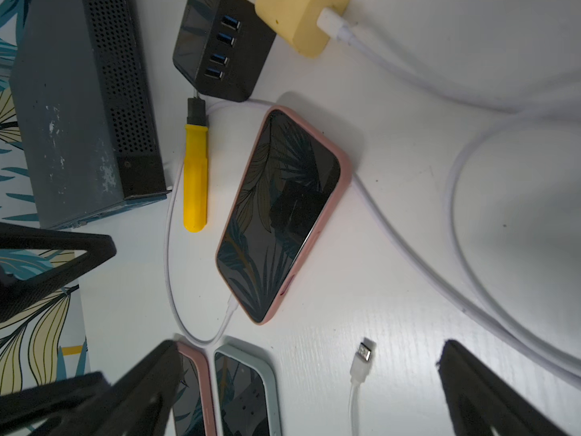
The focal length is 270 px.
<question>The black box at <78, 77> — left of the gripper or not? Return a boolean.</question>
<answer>true</answer>
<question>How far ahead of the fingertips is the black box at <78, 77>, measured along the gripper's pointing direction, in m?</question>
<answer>0.266 metres</answer>
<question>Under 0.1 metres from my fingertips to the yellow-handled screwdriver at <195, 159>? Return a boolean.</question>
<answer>false</answer>
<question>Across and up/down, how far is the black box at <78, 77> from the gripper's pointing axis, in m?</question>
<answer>left 0.264 metres; up 0.068 metres</answer>
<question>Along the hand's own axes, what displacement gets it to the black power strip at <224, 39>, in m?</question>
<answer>left 0.056 metres; up 0.097 metres; forward 0.136 metres</answer>
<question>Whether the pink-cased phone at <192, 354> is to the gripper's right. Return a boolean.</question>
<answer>false</answer>
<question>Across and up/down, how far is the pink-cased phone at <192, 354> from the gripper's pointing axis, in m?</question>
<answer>left 0.126 metres; down 0.178 metres</answer>
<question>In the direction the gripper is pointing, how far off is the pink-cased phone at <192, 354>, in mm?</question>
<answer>125 millimetres</answer>
